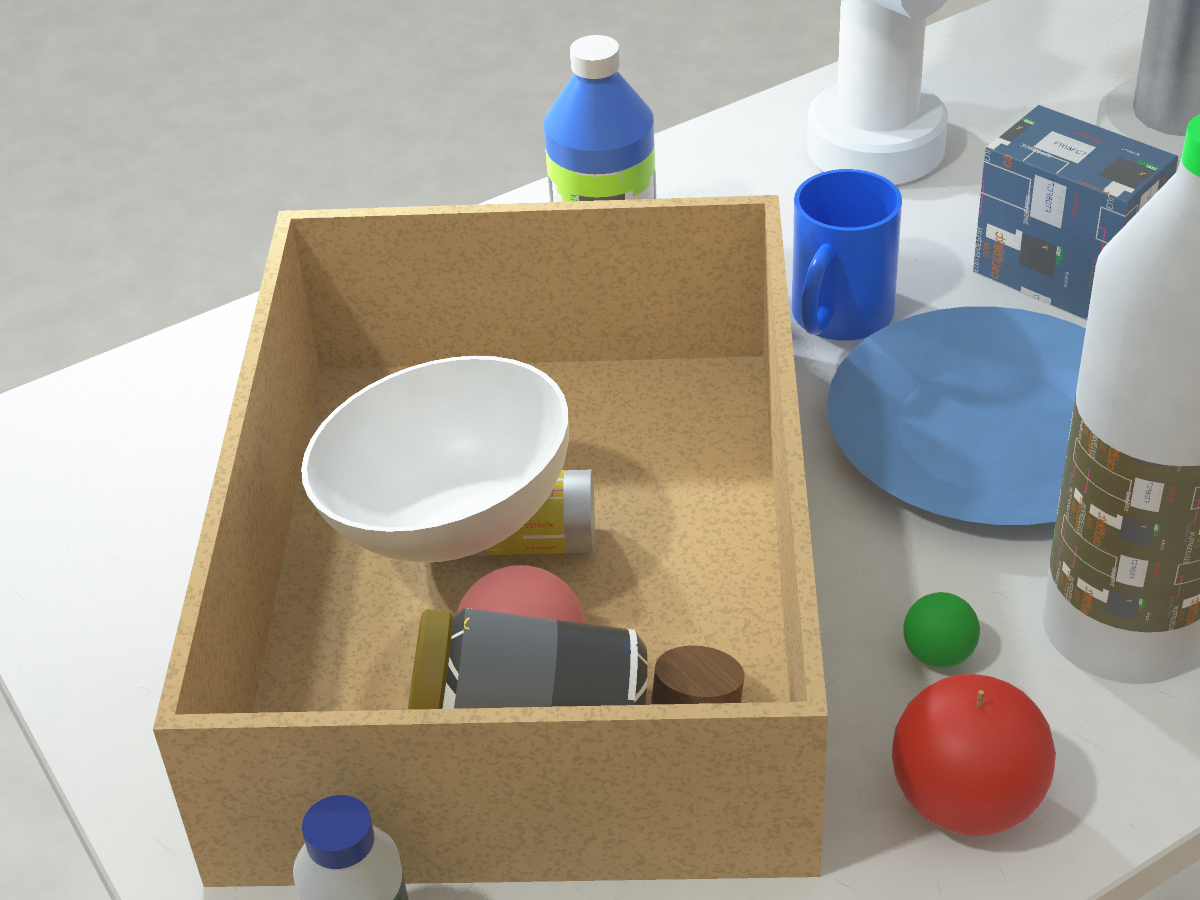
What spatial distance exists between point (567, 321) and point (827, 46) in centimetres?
182.6

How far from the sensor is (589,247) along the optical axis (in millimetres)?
1148

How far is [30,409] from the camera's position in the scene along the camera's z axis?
3.952 feet

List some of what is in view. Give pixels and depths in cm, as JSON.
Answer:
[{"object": "ball", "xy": [941, 630], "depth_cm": 98.2}, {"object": "plate", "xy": [963, 411], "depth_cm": 115.3}]

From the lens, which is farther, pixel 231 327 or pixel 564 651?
pixel 231 327

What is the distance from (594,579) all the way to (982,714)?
257mm

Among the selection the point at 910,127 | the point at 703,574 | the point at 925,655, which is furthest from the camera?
the point at 910,127

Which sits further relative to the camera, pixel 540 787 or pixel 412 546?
pixel 412 546

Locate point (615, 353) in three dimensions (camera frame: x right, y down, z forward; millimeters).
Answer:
(10, -61, 1203)

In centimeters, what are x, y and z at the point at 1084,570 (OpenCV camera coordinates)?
(24.5, 6.1, 96.1)

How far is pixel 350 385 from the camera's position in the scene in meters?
1.202

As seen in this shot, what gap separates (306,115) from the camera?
2.821 metres

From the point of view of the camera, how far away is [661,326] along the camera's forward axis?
1.188 m

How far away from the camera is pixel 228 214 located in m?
2.640

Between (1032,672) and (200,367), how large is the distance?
1.845 feet

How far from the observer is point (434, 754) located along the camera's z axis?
33.70 inches

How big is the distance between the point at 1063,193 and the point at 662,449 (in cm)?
29.7

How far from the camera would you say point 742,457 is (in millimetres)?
1133
